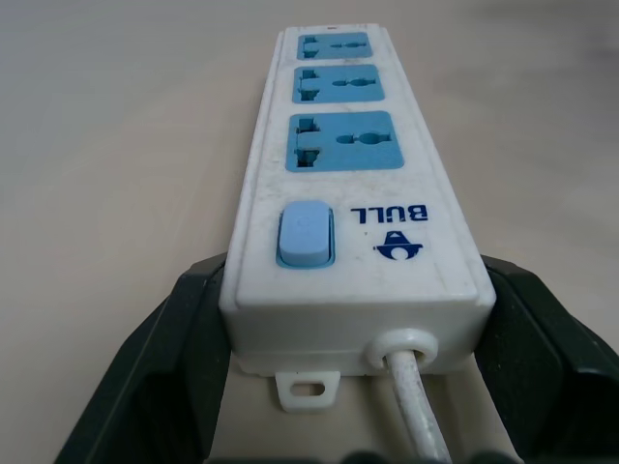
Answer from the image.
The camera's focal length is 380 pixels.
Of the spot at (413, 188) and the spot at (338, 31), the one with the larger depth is the spot at (338, 31).
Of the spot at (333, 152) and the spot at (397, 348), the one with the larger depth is the spot at (333, 152).
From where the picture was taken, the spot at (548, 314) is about 2.6 in away.
